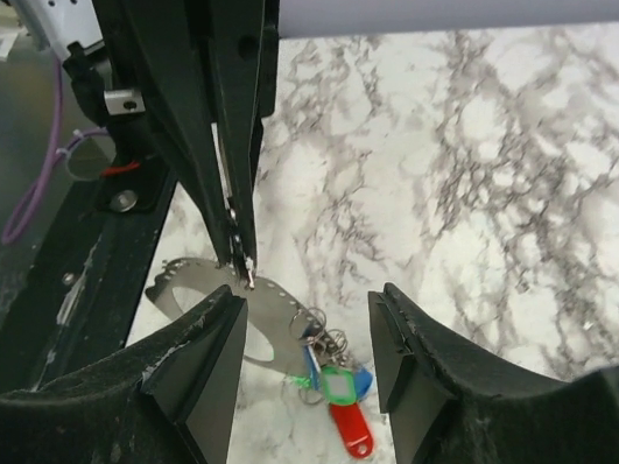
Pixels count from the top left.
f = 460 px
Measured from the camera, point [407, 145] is 0.520 m away.
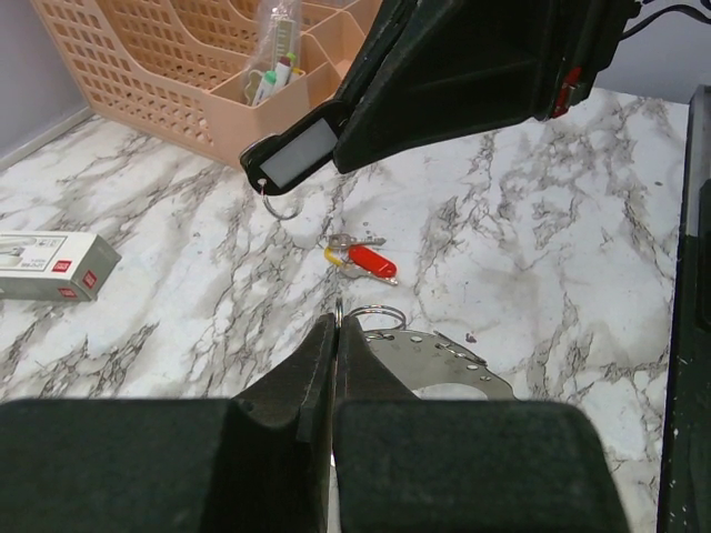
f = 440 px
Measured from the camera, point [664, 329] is 0.340 m away.
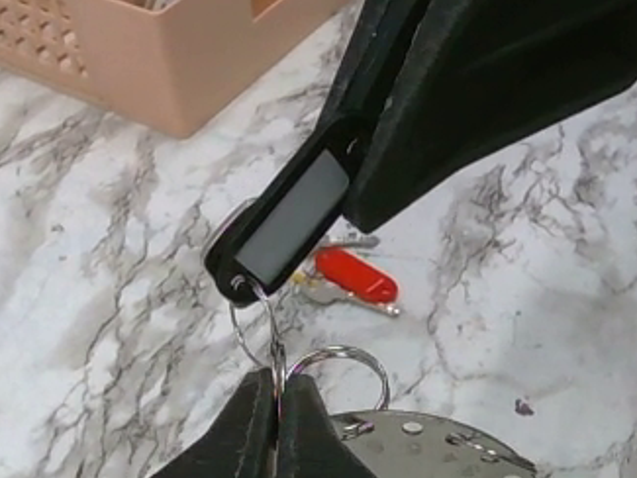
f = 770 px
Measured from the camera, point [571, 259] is 0.407 m away.
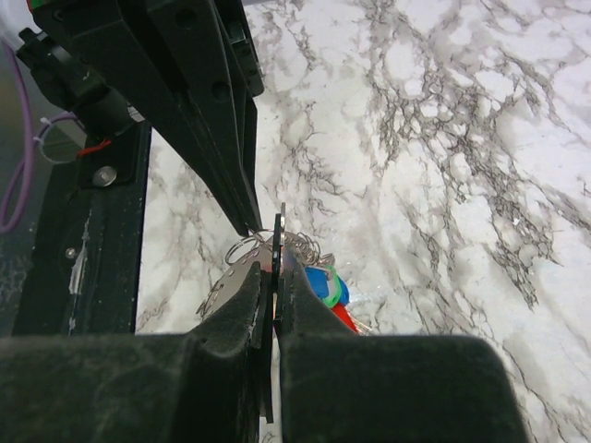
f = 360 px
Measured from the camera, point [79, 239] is 0.406 m away.
